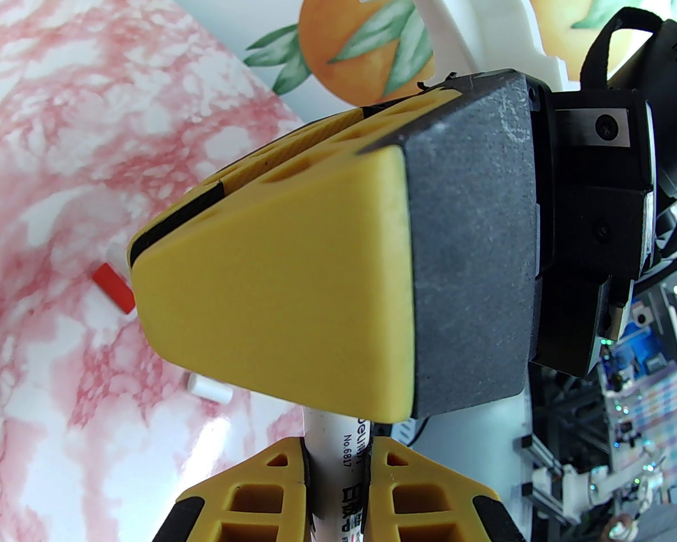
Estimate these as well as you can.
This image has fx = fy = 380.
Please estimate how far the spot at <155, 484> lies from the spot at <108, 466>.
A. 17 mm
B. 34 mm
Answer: B. 34 mm
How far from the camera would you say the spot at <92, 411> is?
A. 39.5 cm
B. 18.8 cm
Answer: B. 18.8 cm
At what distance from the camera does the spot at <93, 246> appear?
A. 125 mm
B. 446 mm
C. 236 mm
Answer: C. 236 mm
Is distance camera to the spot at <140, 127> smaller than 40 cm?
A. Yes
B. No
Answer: A. Yes
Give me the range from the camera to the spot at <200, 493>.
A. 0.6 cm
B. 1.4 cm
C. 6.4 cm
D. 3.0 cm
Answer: C. 6.4 cm
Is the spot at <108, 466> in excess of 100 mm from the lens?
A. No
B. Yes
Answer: B. Yes
